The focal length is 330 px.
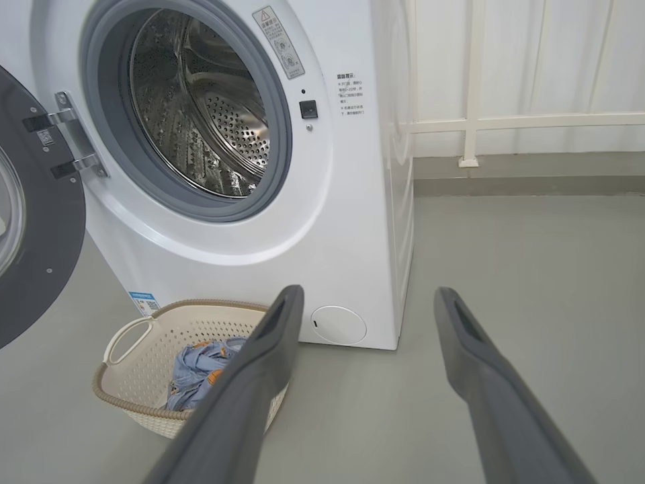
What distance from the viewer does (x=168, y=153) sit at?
0.60 m

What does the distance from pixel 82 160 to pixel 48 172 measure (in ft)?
0.17

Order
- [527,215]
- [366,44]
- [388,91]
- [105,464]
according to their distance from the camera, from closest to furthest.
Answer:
1. [366,44]
2. [388,91]
3. [105,464]
4. [527,215]

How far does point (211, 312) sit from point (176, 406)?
0.17 metres

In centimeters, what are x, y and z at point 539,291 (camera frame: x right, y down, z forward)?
(47.0, 10.8, 68.1)

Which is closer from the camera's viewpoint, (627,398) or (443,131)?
(627,398)

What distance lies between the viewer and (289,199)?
0.50m

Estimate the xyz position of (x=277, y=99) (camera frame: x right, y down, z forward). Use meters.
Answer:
(-0.056, -0.178, 0.423)

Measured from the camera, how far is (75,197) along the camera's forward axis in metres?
0.55

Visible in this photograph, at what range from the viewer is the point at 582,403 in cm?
46.7

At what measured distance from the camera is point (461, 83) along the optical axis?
1027 mm

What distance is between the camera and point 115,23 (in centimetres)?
43.0

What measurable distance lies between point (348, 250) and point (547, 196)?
0.90m

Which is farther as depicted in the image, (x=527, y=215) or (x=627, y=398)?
(x=527, y=215)

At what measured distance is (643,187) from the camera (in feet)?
3.07

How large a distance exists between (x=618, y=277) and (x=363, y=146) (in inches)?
27.05

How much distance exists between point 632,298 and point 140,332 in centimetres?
96.6

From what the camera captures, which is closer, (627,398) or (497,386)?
(497,386)

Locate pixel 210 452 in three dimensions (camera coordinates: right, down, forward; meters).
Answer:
(-0.018, 0.035, 0.056)

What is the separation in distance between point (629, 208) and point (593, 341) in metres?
0.61

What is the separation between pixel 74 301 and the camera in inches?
38.77

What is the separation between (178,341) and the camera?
0.67 metres

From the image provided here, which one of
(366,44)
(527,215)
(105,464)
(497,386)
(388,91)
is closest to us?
(497,386)
